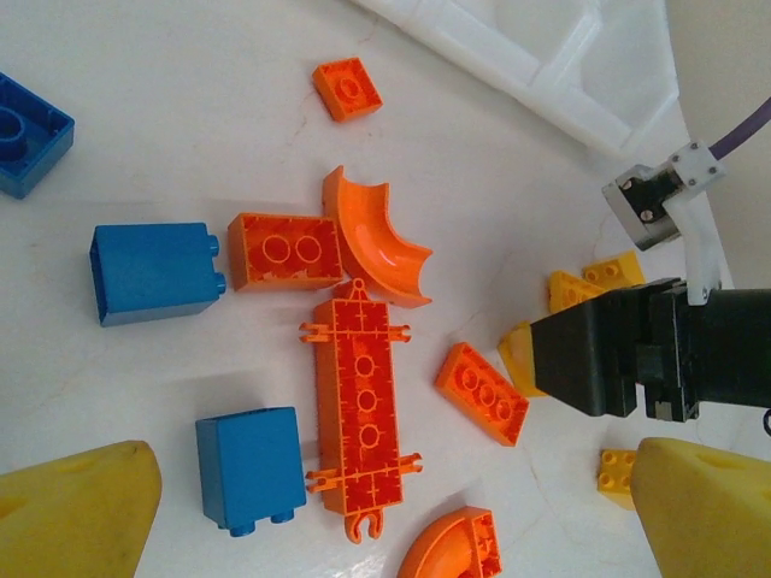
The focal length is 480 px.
<question>Relative to the gripper, which way, right or left in the camera view, is the yellow brick at column 614, row 273's sideways misalignment?</question>
<answer>right</answer>
<question>Suppose a depth sensor's output is colored so far things are bright and near things are dark. Which of the yellow brick at column 614, row 273 or the long red-orange plastic brick at column 363, row 470 shows up brighter?</question>
<answer>the yellow brick</answer>
<question>After rotating the image 180 degrees, does the long red-orange plastic brick at column 363, row 470 appear to the left of the yellow brick at column 614, row 273?</question>
<answer>no</answer>
